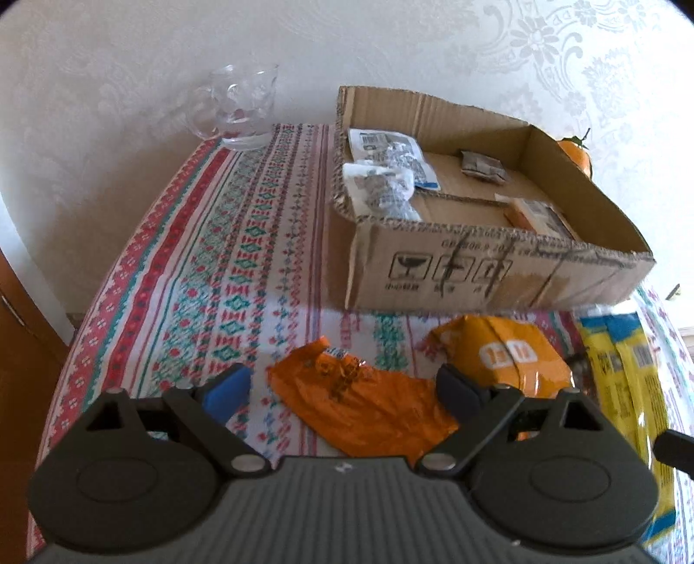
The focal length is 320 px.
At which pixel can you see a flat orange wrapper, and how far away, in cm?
(364, 403), 13.6 cm

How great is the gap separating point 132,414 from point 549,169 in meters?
0.414

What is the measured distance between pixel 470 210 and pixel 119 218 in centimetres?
55.6

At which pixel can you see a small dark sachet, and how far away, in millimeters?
(482,165), 300 millimeters

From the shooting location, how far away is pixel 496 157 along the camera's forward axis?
352mm

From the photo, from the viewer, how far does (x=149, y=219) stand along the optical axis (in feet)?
0.786

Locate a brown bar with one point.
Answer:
(538,214)

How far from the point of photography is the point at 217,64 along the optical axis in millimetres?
312

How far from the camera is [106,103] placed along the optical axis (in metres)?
0.315

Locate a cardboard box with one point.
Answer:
(477, 269)

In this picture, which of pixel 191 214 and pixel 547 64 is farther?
pixel 547 64

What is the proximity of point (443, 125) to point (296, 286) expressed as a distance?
0.886ft

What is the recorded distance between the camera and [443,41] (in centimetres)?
29.9

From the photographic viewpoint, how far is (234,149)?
1.110ft

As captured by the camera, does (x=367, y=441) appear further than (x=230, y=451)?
Yes

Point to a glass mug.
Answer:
[238,108]

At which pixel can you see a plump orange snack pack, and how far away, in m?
[503,352], 0.142 m

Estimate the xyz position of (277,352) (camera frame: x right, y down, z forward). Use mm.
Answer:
(-36, 34, 173)

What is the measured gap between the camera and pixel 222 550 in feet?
0.118

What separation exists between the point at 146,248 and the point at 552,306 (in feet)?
1.000

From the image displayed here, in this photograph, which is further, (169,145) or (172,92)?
(169,145)

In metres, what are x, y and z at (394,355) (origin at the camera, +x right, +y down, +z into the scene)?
(0.029, 0.036, 0.179)

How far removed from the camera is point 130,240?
0.734 ft
